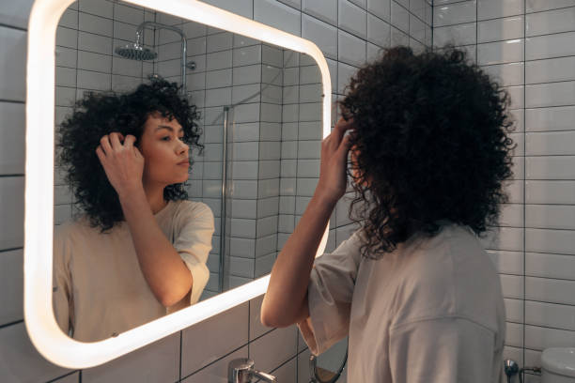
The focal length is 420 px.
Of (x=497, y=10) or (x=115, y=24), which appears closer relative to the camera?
(x=115, y=24)

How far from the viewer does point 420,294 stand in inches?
24.0

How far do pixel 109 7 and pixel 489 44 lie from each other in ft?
6.11

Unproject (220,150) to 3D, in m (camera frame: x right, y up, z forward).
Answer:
(-0.16, 0.09, 0.97)

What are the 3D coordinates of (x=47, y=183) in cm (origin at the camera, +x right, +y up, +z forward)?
(-36, 1, 63)

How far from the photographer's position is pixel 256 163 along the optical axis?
1101 millimetres

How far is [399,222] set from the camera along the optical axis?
26.9 inches

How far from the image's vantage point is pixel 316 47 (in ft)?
4.09

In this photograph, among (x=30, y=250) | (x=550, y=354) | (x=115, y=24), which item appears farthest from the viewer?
(x=550, y=354)

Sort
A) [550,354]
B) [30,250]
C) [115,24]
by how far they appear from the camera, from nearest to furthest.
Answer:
1. [30,250]
2. [115,24]
3. [550,354]

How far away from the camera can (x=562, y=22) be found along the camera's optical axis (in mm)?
1840

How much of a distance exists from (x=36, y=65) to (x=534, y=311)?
2.10 m

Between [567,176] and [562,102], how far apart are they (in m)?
0.32

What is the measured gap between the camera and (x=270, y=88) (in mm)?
1138

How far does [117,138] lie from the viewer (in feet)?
2.41

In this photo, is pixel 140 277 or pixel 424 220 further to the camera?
pixel 140 277

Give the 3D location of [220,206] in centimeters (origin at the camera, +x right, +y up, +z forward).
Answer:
(-16, -4, 98)

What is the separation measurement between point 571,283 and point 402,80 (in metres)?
1.69

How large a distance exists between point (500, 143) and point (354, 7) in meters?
0.96

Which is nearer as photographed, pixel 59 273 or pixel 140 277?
pixel 59 273

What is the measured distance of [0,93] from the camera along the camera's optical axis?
588 millimetres

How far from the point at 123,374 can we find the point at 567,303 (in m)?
1.88

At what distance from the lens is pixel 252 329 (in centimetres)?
110
